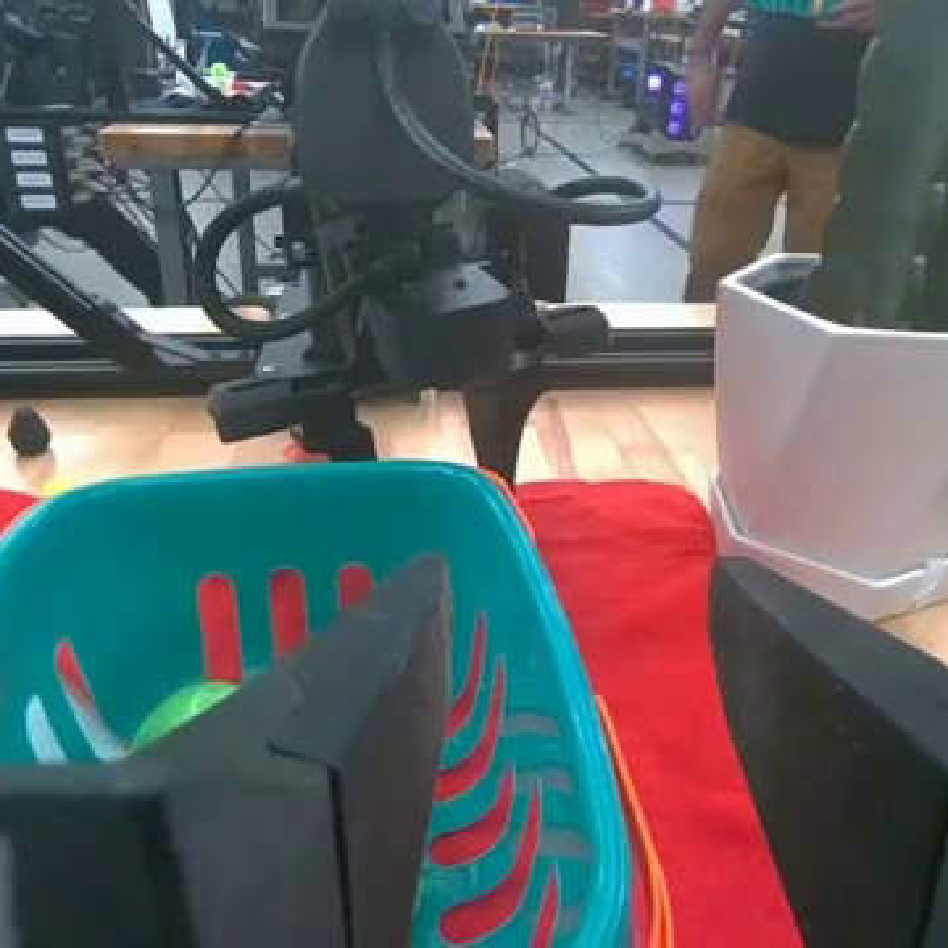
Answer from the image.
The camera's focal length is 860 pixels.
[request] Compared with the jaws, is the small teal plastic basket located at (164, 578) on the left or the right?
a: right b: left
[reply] b: left
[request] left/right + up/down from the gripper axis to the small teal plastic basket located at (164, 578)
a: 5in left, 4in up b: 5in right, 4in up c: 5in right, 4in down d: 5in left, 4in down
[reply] d: 5in left, 4in down
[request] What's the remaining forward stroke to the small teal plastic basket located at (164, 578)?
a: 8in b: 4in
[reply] a: 8in
